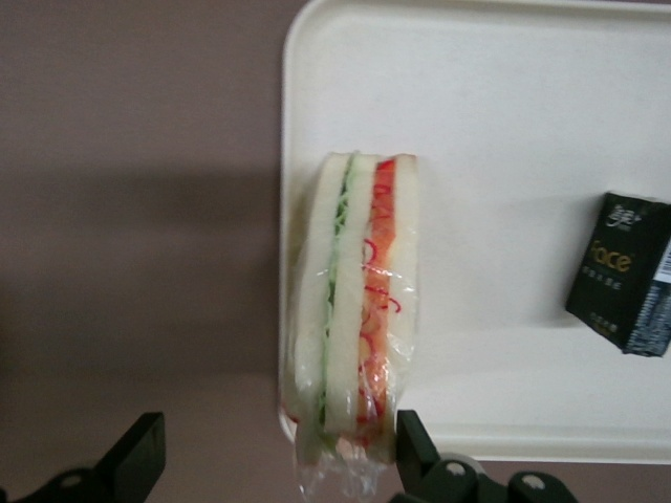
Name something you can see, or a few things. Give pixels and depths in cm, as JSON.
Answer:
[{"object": "sandwich", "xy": [356, 326], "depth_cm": 13.7}]

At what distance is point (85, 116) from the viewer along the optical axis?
0.710ft

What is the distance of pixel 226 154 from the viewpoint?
0.223 metres

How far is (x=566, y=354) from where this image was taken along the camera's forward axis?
0.851 feet

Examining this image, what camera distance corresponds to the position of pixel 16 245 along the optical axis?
0.769 ft

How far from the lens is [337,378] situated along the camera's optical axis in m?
0.135

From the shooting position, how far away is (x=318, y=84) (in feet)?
0.701

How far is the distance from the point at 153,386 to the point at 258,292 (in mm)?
95

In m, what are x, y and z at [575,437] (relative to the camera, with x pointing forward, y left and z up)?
(0.277, -0.162, -0.124)

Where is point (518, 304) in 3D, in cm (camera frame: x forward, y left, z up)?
(24.9, -11.1, -2.9)

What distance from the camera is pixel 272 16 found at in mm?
205

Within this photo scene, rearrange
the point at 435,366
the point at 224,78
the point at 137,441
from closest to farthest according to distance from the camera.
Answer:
the point at 137,441 → the point at 224,78 → the point at 435,366

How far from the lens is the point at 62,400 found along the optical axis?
26.2cm

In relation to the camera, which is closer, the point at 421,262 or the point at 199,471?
the point at 421,262

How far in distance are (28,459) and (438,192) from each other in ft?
1.051

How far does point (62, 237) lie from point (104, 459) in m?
0.171

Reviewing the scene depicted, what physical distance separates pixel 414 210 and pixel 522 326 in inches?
5.71

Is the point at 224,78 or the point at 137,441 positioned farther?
the point at 224,78
